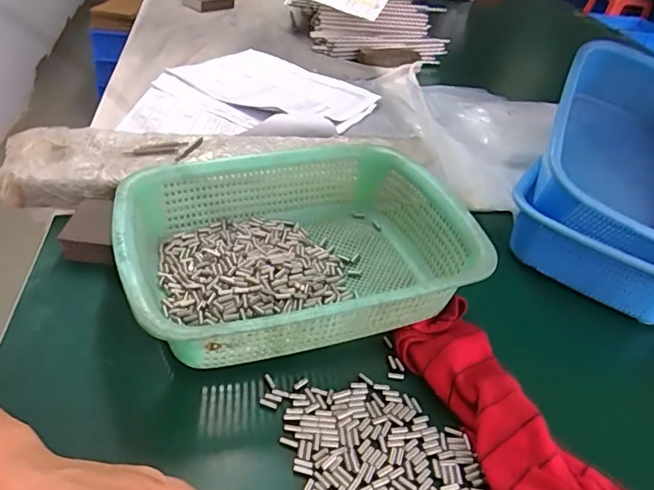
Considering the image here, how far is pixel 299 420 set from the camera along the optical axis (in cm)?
37.9

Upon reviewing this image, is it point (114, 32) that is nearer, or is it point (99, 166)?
point (99, 166)

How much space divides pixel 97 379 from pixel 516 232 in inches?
17.26

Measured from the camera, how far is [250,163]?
513mm

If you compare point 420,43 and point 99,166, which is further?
point 420,43

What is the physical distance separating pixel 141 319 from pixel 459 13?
4.899ft

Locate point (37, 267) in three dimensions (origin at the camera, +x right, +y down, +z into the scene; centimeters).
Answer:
(-26.4, 2.1, 45.3)

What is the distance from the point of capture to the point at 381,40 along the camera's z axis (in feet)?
3.44

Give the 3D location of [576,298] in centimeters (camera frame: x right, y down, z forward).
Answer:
(25.8, 5.6, 55.3)

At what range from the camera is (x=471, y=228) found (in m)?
0.45

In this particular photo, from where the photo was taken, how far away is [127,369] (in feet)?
1.29

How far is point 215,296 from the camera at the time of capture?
42.8 cm

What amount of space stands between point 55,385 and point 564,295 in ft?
1.62

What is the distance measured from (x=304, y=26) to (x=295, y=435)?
3.165ft

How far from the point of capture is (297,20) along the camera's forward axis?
1133mm

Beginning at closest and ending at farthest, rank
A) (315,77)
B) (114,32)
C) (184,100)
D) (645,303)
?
(645,303) < (184,100) < (315,77) < (114,32)

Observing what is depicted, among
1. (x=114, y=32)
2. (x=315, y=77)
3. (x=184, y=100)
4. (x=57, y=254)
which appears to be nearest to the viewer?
(x=57, y=254)

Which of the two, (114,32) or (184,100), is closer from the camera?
(184,100)

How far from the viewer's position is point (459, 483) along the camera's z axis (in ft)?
1.19

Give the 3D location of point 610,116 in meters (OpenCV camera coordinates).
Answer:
(0.365, -0.167, 0.692)

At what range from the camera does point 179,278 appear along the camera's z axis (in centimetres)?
45.5

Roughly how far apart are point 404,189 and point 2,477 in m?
0.42

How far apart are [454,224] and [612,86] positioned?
37.5cm
